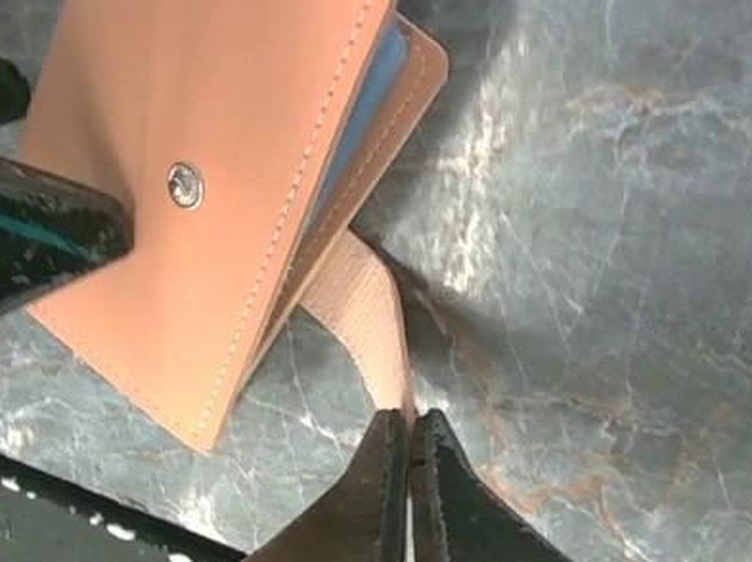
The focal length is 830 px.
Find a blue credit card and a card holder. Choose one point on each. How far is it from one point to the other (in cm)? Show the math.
Blue credit card: pixel (387, 62), depth ~ 14.0 cm
Card holder: pixel (230, 33), depth ~ 14.2 cm
Difference in the image plane ~ 2.8 cm
Depth difference = 14.2 - 14.0 = 0.2 cm
Distance = sqrt(difference in the image plane**2 + depth difference**2) = sqrt(2.8**2 + 0.2**2) = 2.8 cm
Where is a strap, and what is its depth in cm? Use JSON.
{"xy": [354, 302], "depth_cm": 17.5}
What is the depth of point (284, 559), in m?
0.082
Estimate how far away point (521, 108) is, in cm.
15.3
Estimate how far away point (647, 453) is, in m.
0.160
